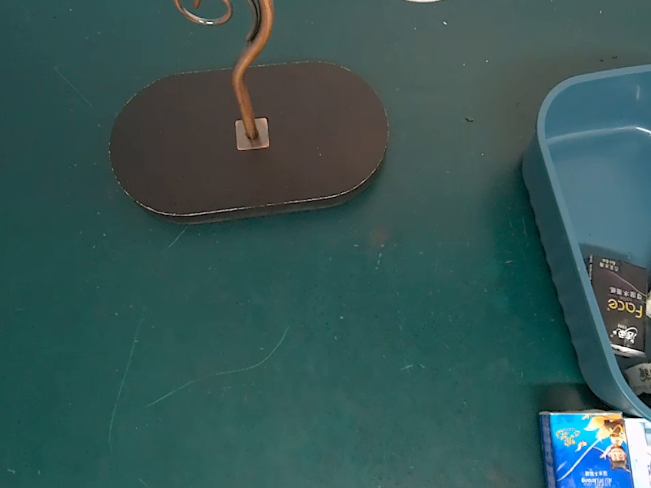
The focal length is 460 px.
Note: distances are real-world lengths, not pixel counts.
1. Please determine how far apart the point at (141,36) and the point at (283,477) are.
36.3 cm.
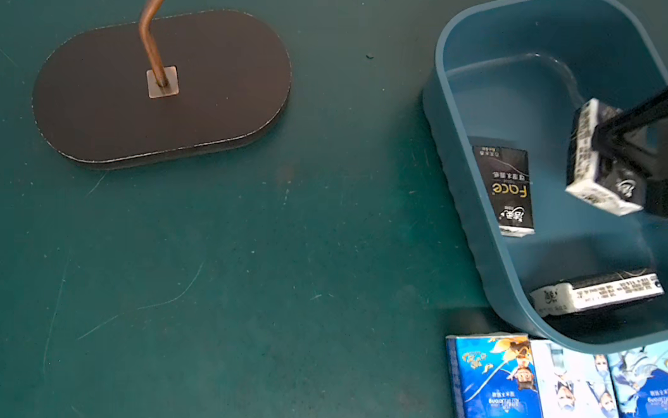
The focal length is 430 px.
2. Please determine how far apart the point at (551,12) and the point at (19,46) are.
44.8 cm.
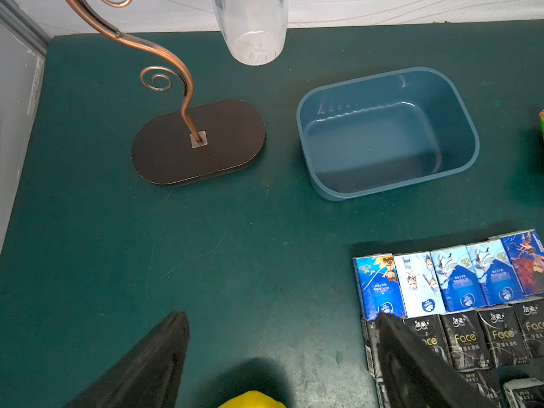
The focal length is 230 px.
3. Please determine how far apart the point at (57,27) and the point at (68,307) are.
48.4 cm.
